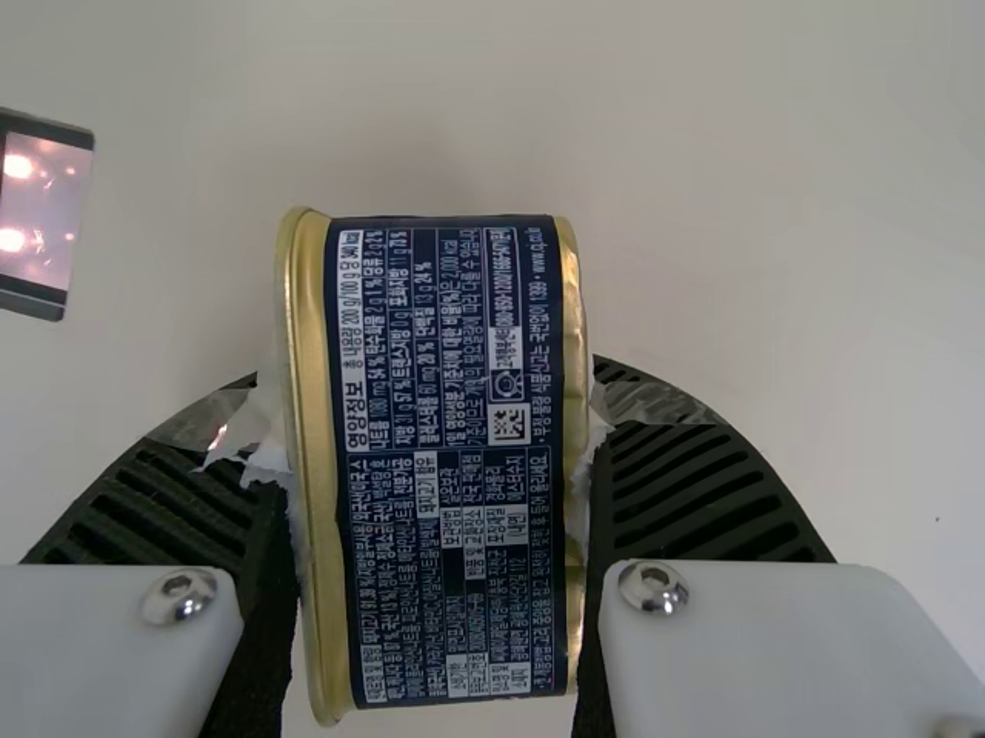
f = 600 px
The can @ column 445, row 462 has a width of 1.8 inches.
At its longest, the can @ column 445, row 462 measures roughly 3.3 inches.
